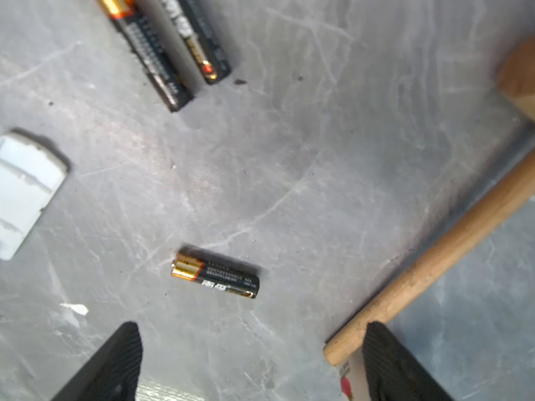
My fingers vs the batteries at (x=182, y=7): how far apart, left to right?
2.1 centimetres left to line up with the batteries at (x=182, y=7).
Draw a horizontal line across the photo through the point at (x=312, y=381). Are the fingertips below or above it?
The fingertips appear above the point at (x=312, y=381) in the photo.
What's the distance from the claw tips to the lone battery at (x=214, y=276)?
5.3 centimetres in a straight line.
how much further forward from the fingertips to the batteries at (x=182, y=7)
Approximately 3.9 centimetres.
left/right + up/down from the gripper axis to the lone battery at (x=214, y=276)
Aligning the claw with the lone battery at (x=214, y=276) in the gripper's frame takes 1.9 centimetres left and 2.1 centimetres down.
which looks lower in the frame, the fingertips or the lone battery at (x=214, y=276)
In the frame, the fingertips appear lower than the lone battery at (x=214, y=276).
